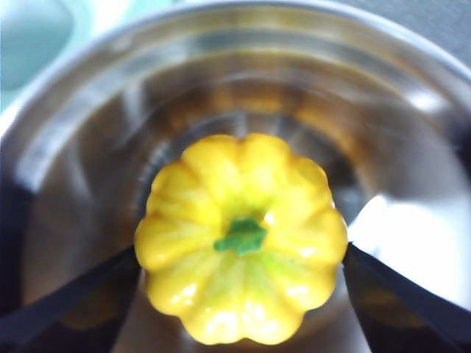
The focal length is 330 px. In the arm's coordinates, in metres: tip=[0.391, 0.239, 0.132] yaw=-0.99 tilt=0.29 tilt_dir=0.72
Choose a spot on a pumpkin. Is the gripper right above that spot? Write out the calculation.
Pumpkin: at (241, 237)
Going straight down, the gripper lands at: (243, 255)
Gap right in the picture ≈ -0.001 m
Gap up in the picture ≈ 0.014 m
Picture right, in the arm's axes = (cos(yaw), sin(yaw)) = (cos(-0.99), sin(-0.99)) = (0.549, -0.836)
Picture up, in the arm's axes = (-sin(yaw), cos(yaw)) = (0.836, 0.549)
Move = gap right · picture right + gap up · picture up = -0.001 · (0.549, -0.836) + 0.014 · (0.836, 0.549) = (0.011, 0.009) m
Goal = tip + move = (0.391, 0.239) + (0.011, 0.009) = (0.402, 0.248) m
Distance to move = √(0.011² + 0.009²) = 0.014 m
Lined up (within 0.02 m)? 0.014 < 0.02, so yes
